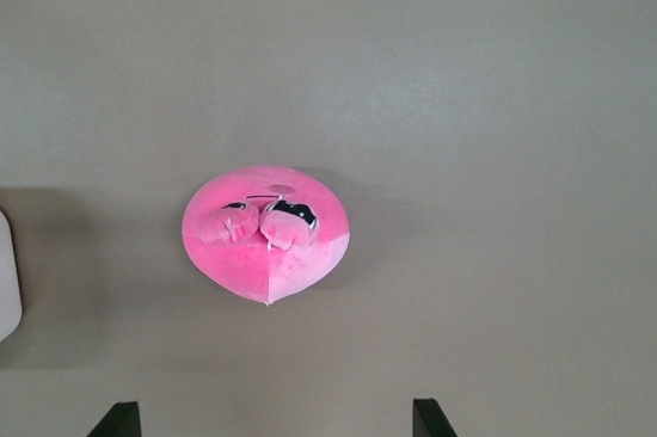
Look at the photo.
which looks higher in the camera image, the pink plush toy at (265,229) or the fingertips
the pink plush toy at (265,229)

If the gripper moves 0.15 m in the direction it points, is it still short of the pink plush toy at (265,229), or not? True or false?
true

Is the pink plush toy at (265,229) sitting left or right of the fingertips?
left

